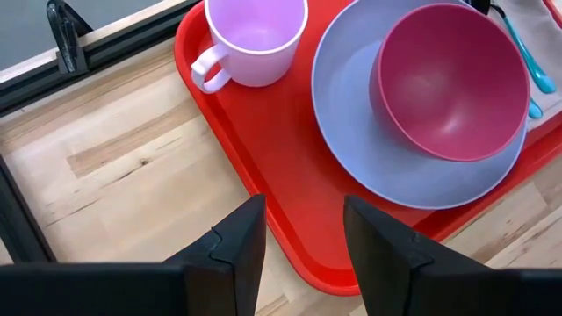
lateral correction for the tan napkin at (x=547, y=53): right
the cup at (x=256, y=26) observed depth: 12.2 inches
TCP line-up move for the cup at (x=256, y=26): left by 1.6 inches, up by 3.4 inches
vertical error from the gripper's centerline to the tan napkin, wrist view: up by 2.4 inches
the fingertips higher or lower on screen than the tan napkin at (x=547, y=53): lower
